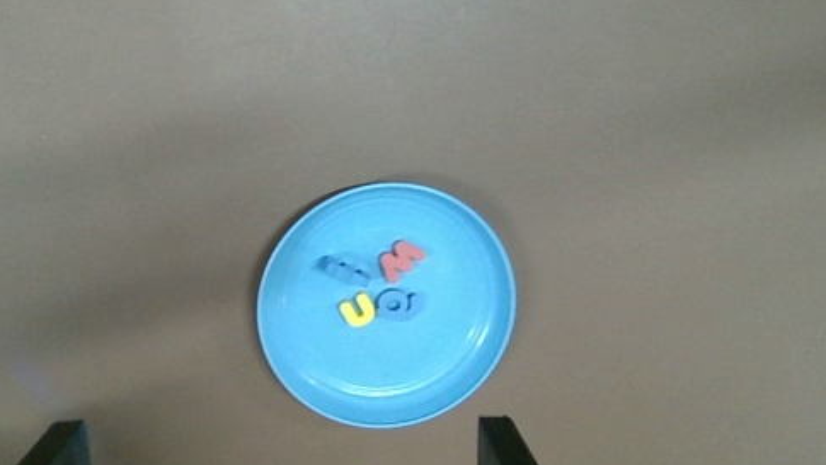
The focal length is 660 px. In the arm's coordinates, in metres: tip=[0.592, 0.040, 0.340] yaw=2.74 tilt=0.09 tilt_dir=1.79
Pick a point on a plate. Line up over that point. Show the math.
Plate: at (453, 367)
Going straight down, the gripper lands at: (284, 182)
Offset right in the image ≈ 0.131 m
Offset up in the image ≈ -0.154 m
Image right, in the arm's axes = (cos(yaw), sin(yaw)) = (cos(2.74), sin(2.74)) = (-0.920, 0.391)
Image up, in the arm's axes = (-sin(yaw), cos(yaw)) = (-0.391, -0.920)
Move = offset right * image right + offset up * image up = 0.131 * (-0.920, 0.391) + (-0.154) * (-0.391, -0.920) = (-0.060, 0.193) m
Target = tip + move = (0.592, 0.040) + (-0.060, 0.193) = (0.532, 0.233) m
Distance to move = sqrt((-0.060)^2 + 0.193^2) = 0.202 m
Lined up before moving (within 0.02 m)? 0.202 >= 0.02, so no
